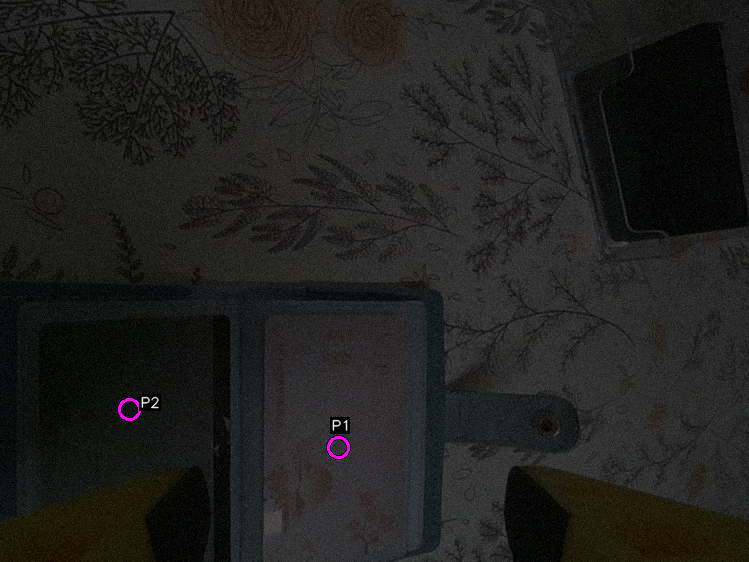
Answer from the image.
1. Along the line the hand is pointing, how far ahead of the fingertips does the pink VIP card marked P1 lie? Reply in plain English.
About 62 millimeters, forward only.
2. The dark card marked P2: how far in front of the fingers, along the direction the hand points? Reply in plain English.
30 millimeters in the pointing direction.
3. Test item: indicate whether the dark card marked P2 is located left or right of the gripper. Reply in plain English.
left
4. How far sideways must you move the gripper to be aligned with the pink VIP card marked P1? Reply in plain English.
Close to 5 millimeters to the left.
